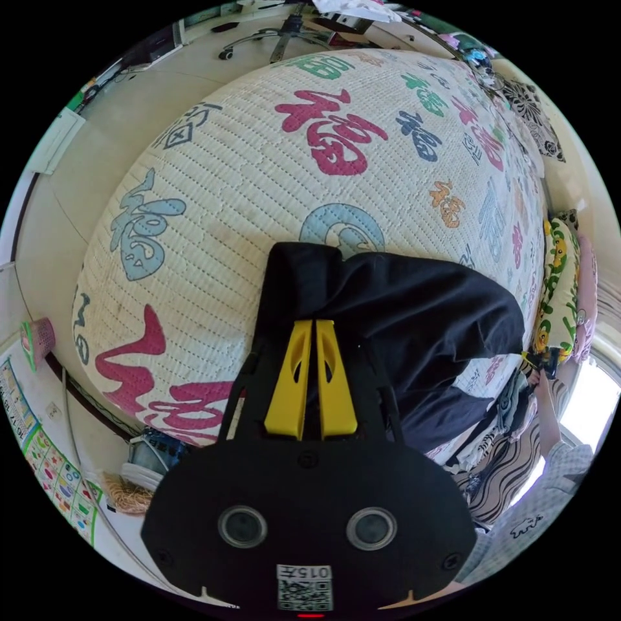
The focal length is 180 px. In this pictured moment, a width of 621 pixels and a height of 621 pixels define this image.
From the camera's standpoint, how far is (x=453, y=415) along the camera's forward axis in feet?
0.907

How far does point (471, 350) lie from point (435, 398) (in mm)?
94

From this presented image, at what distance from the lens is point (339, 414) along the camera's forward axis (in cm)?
6.4

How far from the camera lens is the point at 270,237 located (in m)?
0.116

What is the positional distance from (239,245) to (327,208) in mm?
70

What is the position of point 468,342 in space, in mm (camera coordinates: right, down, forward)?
(225, 37, 201)

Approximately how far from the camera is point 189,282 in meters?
0.106

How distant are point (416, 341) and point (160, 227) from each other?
25.1 cm

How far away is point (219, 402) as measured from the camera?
0.136 m

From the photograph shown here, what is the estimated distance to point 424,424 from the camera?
9.79 inches

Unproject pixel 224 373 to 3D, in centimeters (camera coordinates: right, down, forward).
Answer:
(-7.0, 4.6, 13.2)

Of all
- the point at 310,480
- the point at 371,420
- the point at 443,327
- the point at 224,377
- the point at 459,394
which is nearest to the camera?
the point at 310,480

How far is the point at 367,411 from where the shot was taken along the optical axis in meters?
0.065

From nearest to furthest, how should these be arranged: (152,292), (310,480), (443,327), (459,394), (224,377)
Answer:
1. (310,480)
2. (152,292)
3. (224,377)
4. (443,327)
5. (459,394)

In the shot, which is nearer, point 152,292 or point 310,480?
point 310,480

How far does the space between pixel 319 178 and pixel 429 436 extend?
448mm

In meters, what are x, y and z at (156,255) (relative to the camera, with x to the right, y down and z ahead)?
(-0.107, -0.042, 0.093)

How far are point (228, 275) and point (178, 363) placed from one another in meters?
0.080

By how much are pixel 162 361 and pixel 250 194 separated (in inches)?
5.53

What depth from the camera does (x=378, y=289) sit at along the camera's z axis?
14.6 cm

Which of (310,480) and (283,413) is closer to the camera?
(310,480)

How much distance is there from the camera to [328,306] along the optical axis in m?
0.139

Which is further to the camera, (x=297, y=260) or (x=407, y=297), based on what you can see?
(x=407, y=297)
